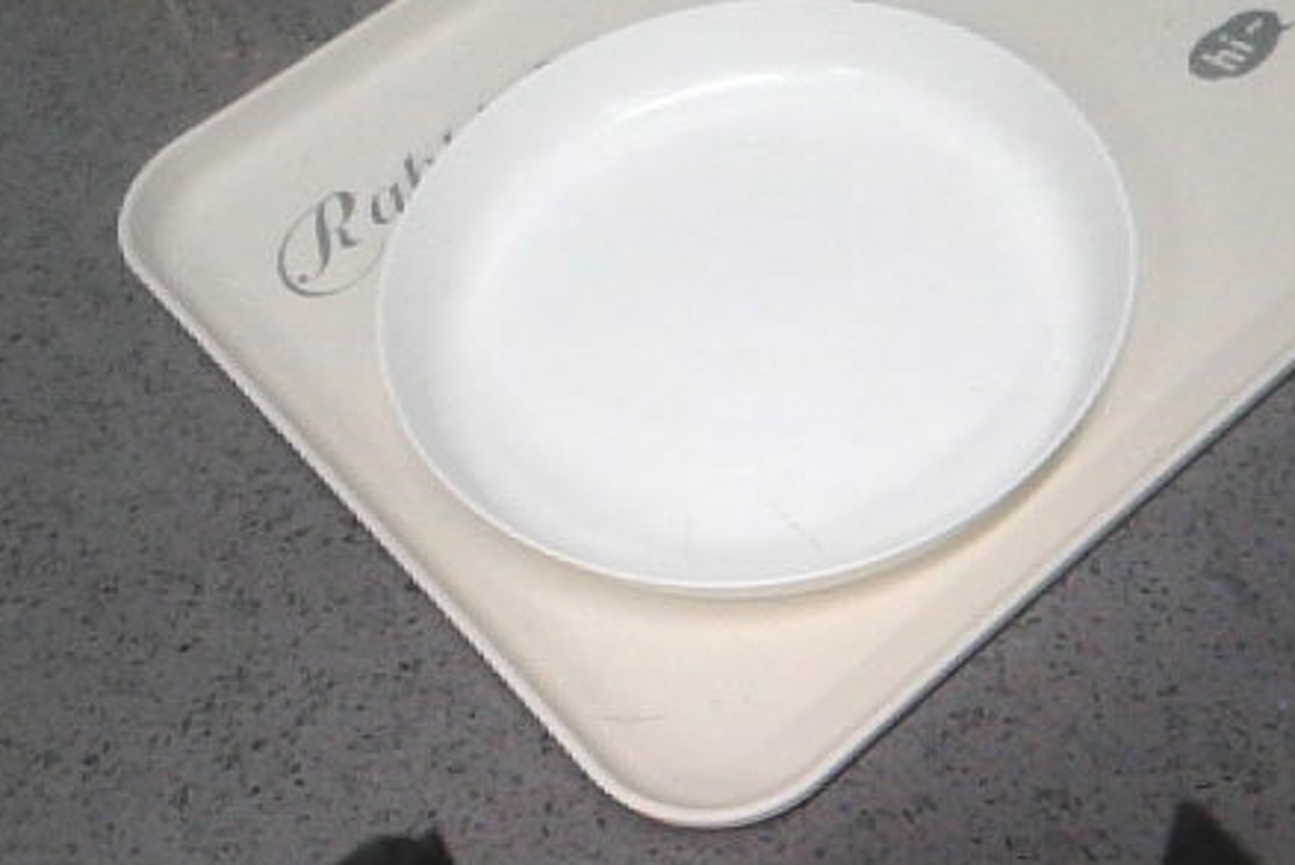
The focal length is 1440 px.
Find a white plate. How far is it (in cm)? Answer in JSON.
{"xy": [762, 287], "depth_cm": 37.0}
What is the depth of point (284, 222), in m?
0.400
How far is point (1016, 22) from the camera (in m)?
0.408
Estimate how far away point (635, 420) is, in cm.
35.4
